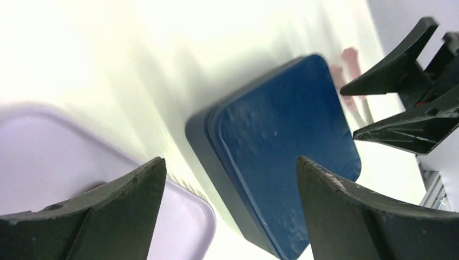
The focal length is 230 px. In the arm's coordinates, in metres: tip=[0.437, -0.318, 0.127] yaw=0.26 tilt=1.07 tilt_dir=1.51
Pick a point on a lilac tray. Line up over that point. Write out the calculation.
Lilac tray: pixel (73, 162)
Where the gripper would land: (175, 157)
Offset right in the picture ≈ -0.092 m
Offset up in the picture ≈ -0.003 m
Picture right, in the arm's axes = (cos(yaw), sin(yaw)) = (cos(0.26), sin(0.26)) = (0.966, 0.257)
Picture up, in the arm's axes = (-sin(yaw), cos(yaw)) = (-0.257, 0.966)
Move = offset right × picture right + offset up × picture up = -0.092 × (0.966, 0.257) + (-0.003) × (-0.257, 0.966) = (-0.088, -0.027) m
Goal = tip + move = (0.437, -0.318) + (-0.088, -0.027) = (0.349, -0.345) m
Length of the move = √((-0.088)² + (-0.027)²) = 0.092 m
Lined up before moving (within 0.02 m)? 0.092 ≥ 0.02, so no
